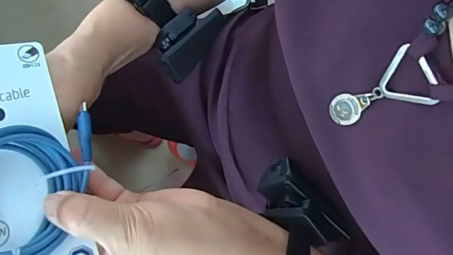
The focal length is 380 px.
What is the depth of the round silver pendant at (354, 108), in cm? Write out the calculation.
Opposite edges: (328, 107), (384, 96)
Physical size: about 3.3 cm
Size in pixels = sqrt((384 - 328)^2 + (107 - 96)^2) = 57 px
Distance from the camera = focal length * physical size / size in pixels = 380 * 3.3 / 57 = 22.0 cm
